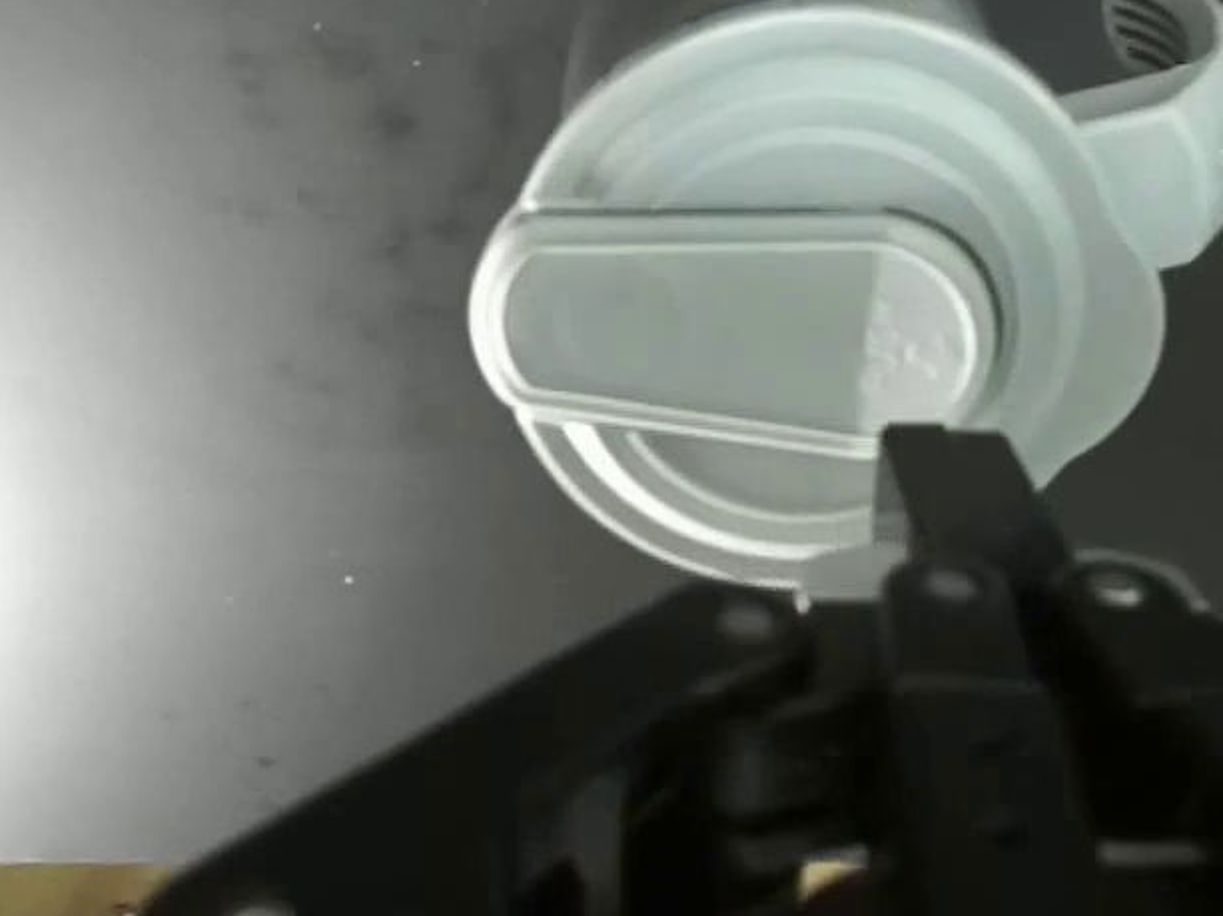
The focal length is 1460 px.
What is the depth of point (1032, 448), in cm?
20.7
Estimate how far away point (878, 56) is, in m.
0.188
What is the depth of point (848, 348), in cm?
19.6
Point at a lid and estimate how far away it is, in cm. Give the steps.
Location: (809, 254)
Edge pixels: (529, 439), (1074, 138)
Apparent size = √((1074 - 529)² + (439 - 138)²) = 623 px
True size ≈ 8.5 cm
Distance = focal length · true size / apparent size = 1460 · 8.5 / 623 = 19.9 cm
